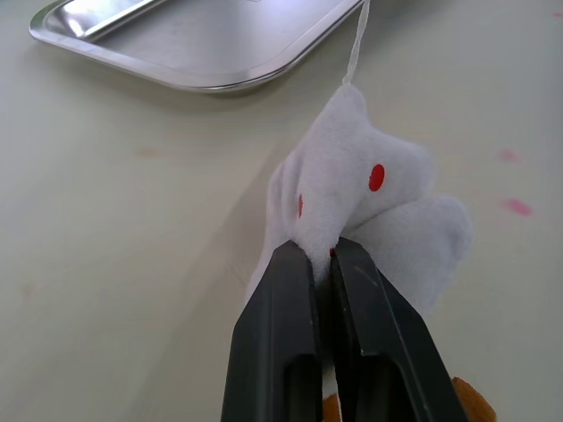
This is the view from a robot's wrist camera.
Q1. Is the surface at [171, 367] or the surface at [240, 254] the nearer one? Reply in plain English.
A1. Between the surface at [171, 367] and the surface at [240, 254], the one closer to the camera is the surface at [171, 367].

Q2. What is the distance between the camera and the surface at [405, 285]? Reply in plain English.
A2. The surface at [405, 285] lies at roughly 99 millimeters from the camera.

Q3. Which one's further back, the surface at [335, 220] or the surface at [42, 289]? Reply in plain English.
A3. Ranking the surface at [335, 220] and the surface at [42, 289] by depth, the farther comes out as the surface at [42, 289].

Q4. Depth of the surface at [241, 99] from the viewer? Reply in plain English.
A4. The estimated depth of the surface at [241, 99] from the camera is 197 millimeters.

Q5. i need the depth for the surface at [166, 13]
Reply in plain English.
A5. Relative to the camera, the surface at [166, 13] sits at a depth of 302 millimeters.

